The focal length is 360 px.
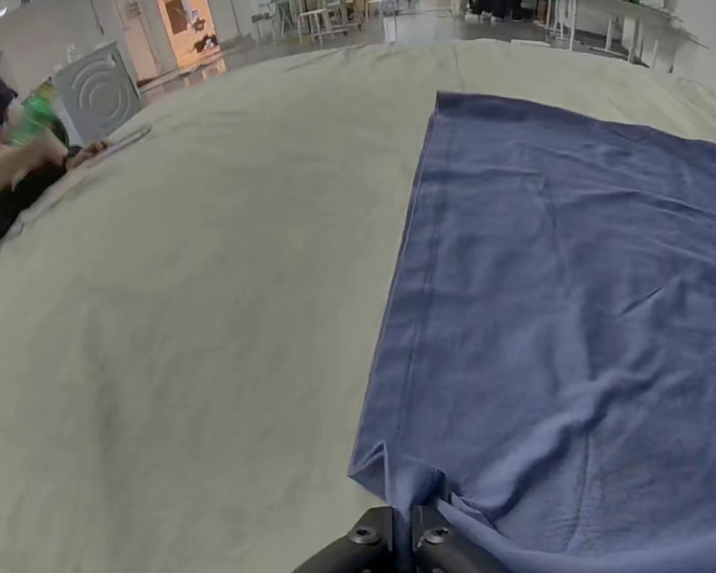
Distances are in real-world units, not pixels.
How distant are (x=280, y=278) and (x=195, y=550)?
0.522 feet

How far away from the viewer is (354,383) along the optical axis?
0.539ft

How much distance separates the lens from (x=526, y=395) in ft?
0.454

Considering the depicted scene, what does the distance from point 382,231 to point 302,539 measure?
184mm

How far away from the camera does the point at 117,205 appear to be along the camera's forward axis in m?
0.384

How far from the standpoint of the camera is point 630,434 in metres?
0.115

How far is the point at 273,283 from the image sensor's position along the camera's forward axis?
0.731 ft

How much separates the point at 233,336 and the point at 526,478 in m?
0.167

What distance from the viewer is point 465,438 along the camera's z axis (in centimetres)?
13.2

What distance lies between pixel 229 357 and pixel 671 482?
0.227m

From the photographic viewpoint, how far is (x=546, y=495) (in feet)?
0.357

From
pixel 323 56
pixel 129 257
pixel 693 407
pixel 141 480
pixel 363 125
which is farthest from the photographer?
pixel 323 56

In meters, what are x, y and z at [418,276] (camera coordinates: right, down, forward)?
(0.034, -0.006, 0.203)

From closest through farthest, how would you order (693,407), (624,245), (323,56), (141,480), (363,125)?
1. (693,407)
2. (141,480)
3. (624,245)
4. (363,125)
5. (323,56)

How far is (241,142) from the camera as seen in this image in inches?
16.13

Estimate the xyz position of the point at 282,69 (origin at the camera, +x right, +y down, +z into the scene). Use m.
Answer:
(-0.177, -0.492, 0.723)

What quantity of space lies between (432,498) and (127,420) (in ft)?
0.565

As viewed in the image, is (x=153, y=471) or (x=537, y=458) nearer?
(x=537, y=458)

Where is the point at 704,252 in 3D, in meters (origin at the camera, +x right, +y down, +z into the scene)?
(0.239, -0.038, 0.176)

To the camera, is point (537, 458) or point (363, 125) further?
point (363, 125)

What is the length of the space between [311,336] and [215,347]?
0.191 ft

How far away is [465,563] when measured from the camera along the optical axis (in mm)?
63

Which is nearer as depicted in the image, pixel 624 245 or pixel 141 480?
pixel 141 480
